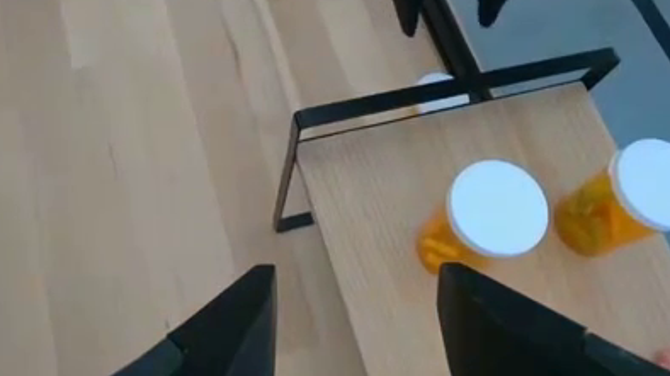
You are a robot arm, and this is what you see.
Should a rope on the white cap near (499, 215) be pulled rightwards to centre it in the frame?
No
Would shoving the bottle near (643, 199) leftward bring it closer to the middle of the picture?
Yes
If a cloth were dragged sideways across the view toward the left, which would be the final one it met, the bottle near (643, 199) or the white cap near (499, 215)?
The white cap
